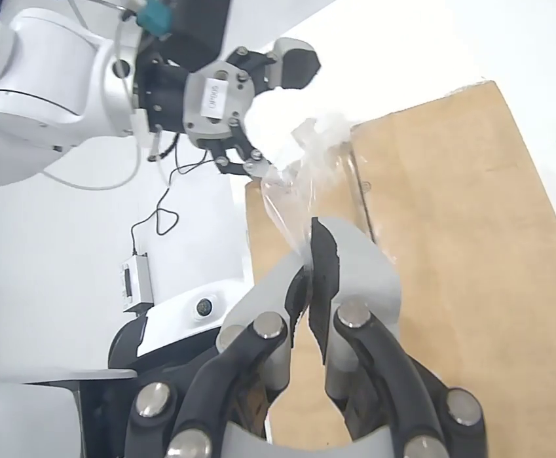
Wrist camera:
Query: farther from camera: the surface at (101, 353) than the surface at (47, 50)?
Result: yes
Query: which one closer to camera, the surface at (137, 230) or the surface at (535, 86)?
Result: surface at (535, 86)
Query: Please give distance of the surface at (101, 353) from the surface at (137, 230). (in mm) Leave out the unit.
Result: 629
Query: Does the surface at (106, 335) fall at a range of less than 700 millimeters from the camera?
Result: no
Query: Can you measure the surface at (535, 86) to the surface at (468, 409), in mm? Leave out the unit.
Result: 446
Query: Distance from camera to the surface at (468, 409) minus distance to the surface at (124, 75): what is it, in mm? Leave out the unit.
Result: -204
